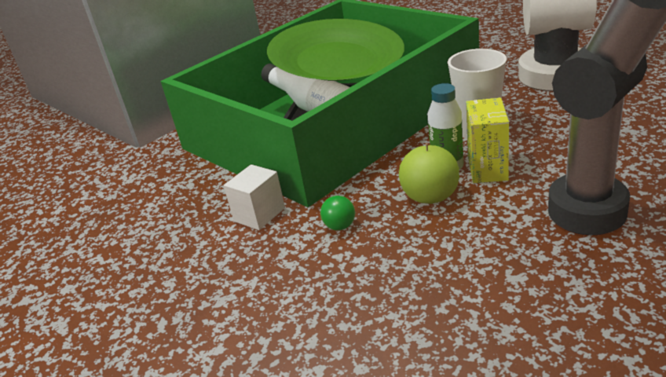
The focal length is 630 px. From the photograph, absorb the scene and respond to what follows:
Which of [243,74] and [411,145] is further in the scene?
[243,74]

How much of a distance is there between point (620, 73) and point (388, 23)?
1.841ft

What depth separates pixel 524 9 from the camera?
1.00 m

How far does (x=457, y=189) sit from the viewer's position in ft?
2.66

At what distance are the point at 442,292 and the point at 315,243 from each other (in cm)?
17.5

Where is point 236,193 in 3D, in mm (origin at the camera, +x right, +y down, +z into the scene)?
(-120, 6, 785)

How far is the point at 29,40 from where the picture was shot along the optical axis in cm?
115.3

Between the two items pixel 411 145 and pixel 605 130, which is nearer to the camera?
pixel 605 130

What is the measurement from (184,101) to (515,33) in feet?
2.18

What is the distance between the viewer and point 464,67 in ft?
2.96

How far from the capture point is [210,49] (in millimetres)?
1086

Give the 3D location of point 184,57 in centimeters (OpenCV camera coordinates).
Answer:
(-25.0, -22.0, 105.4)

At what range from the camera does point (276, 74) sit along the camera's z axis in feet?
3.31

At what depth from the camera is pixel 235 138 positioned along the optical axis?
874 mm

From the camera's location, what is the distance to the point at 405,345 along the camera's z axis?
607 mm

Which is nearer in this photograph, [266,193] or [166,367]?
[166,367]

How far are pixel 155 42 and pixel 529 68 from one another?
0.60 metres
